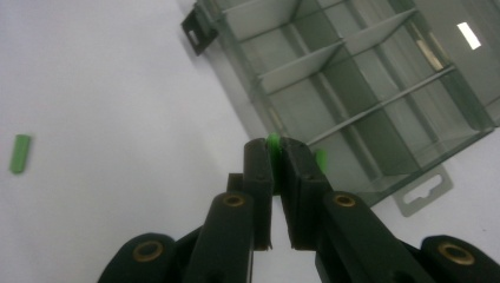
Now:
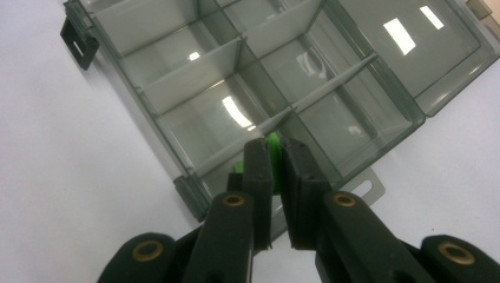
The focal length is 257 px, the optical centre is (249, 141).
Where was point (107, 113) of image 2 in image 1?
[209, 95]
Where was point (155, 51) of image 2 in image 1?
[252, 46]
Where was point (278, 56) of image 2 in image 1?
[356, 61]
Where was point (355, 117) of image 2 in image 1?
[419, 122]
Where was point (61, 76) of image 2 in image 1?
[174, 59]
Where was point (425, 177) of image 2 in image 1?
[479, 183]
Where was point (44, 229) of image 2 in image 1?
[153, 185]
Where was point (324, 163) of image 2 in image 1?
[403, 155]
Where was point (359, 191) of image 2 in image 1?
[429, 184]
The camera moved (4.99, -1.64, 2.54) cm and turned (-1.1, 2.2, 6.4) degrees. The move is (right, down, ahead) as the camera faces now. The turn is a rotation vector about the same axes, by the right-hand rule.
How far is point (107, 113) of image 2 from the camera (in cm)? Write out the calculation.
Match in image 1: (209, 95)
Lens distortion: small
With the camera's turn undone = (209, 95) rotated by (1.1, -2.2, -6.4) degrees = (193, 95)
Parallax in x = 193 - 107 = 86 px
Pixels from centre = 193 - 249 = -56 px
Depth = (focal length * move right - pixels from centre * move ahead) / parallax = (257 * 4.99 - (-56) * 2.54) / 86 = (1282.43 - (-142.24)) / 86 = 1424.67 / 86 = 16.6 cm
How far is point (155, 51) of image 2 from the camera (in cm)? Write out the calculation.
Match in image 1: (252, 46)
Lens distortion: small
With the camera's turn undone = (252, 46) rotated by (1.1, -2.2, -6.4) degrees = (231, 41)
Parallax in x = 231 - 155 = 76 px
Pixels from centre = 231 - 249 = -18 px
Depth = (focal length * move right - pixels from centre * move ahead) / parallax = (257 * 4.99 - (-18) * 2.54) / 76 = (1282.43 - (-45.72)) / 76 = 1328.15 / 76 = 17.5 cm
